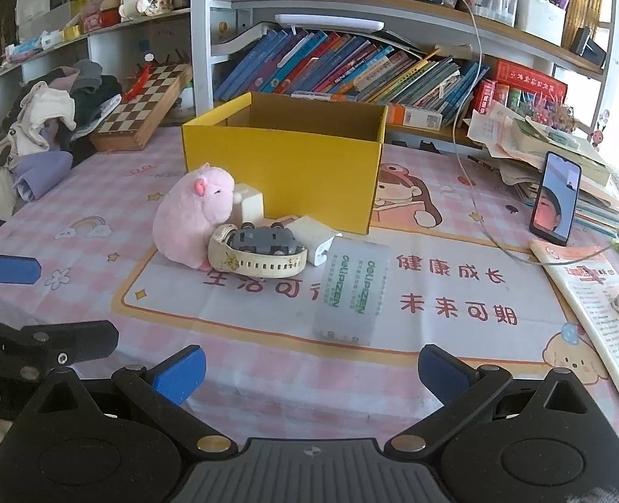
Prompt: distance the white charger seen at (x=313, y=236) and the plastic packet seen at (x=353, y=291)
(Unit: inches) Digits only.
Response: 5.2

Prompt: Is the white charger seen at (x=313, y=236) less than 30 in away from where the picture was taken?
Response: yes

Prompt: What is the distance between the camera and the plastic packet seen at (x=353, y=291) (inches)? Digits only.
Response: 8.8

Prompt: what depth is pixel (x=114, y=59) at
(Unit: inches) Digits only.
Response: 30.7

